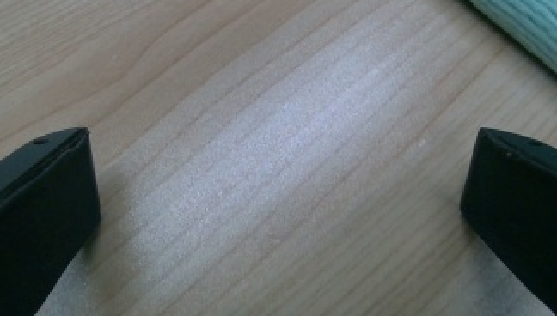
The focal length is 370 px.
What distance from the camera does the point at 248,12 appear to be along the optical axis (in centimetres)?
11.9

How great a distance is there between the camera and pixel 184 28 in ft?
0.38

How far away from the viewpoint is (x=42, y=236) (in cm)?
6.4

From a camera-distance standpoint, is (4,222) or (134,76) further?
(134,76)

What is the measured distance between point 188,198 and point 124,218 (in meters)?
0.02

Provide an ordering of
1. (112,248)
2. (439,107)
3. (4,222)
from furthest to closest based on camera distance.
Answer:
(439,107), (112,248), (4,222)

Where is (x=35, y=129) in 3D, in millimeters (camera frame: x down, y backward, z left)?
(-8, -100, 68)

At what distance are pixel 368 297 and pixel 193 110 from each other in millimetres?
67

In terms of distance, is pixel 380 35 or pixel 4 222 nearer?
pixel 4 222

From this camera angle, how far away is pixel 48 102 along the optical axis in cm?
10.3

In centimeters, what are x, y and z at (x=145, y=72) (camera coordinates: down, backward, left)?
(-2.6, -10.9, 4.0)

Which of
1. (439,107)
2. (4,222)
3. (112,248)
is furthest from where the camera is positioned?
(439,107)

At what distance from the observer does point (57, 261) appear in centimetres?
6.9

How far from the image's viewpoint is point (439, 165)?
4.12 inches

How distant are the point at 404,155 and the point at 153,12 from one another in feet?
0.29

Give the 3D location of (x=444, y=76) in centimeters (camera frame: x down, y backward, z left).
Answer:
(-2.5, -11.5, -5.0)

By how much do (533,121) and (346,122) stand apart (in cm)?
5.5

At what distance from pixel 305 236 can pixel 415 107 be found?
0.05m

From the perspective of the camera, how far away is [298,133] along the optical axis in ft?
0.35

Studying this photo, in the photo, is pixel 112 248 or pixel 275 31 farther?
pixel 275 31

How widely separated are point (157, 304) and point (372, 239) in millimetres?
55

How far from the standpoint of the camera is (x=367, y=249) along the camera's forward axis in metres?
0.10

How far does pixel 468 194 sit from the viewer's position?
0.309 feet
